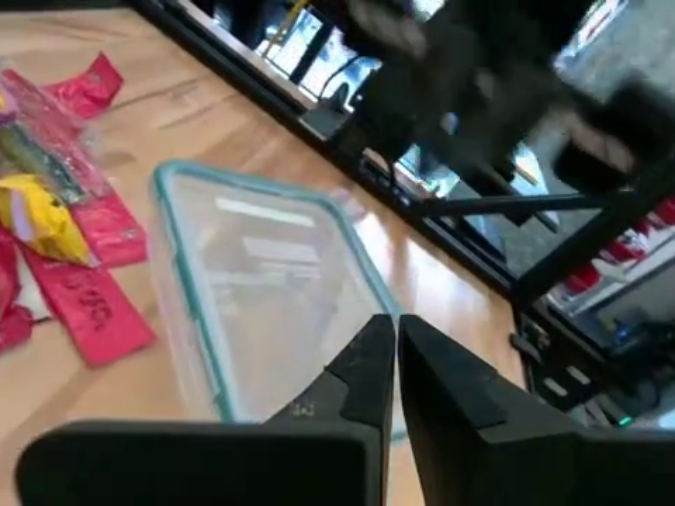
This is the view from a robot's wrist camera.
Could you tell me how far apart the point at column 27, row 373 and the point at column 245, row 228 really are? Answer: They're about 238 millimetres apart.
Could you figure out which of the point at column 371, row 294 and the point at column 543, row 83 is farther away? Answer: It would be the point at column 371, row 294.
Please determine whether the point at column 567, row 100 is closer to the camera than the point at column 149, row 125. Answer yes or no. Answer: Yes
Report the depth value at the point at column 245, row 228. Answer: About 456 millimetres from the camera.
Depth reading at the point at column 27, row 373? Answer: Maybe 251 millimetres.
